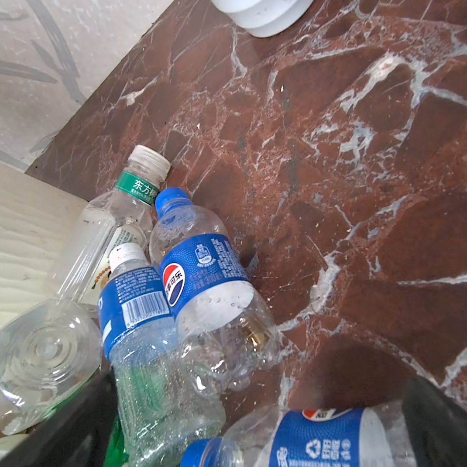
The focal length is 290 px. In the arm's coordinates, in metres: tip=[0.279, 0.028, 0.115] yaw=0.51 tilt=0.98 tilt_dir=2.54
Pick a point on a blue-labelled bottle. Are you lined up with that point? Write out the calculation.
Blue-labelled bottle: at (314, 451)
Going straight down, the gripper lands at: (350, 366)
Gap right in the image ≈ -0.003 m
Gap up in the image ≈ -0.027 m
Image right, in the arm's axes = (cos(yaw), sin(yaw)) = (cos(0.51), sin(0.51)) = (0.873, 0.488)
Image up, in the arm's axes = (-sin(yaw), cos(yaw)) = (-0.488, 0.873)
Move = gap right · image right + gap up · image up = -0.003 · (0.873, 0.488) + (-0.027) · (-0.488, 0.873) = (0.011, -0.025) m
New position = tip + move = (0.279, 0.028) + (0.011, -0.025) = (0.290, 0.003) m
Length of the move = √(0.011² + (-0.025)²) = 0.027 m
Lined up (within 0.02 m)? 0.027 ≥ 0.02, so no
